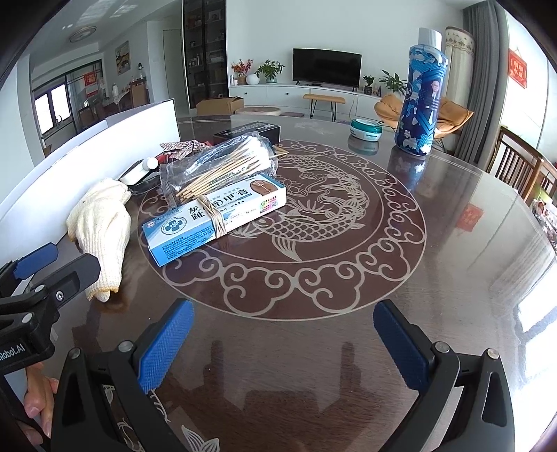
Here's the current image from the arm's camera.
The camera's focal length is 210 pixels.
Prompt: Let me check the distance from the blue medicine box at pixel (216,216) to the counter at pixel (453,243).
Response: ~257 mm.

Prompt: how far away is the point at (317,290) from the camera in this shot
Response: ~157 mm.

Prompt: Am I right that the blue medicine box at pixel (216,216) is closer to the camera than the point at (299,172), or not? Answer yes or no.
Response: Yes.

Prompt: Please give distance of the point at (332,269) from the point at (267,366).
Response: ~91 mm.

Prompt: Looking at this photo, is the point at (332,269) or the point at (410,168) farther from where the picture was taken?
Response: The point at (410,168).

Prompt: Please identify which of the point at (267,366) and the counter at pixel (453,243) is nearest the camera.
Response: The point at (267,366).

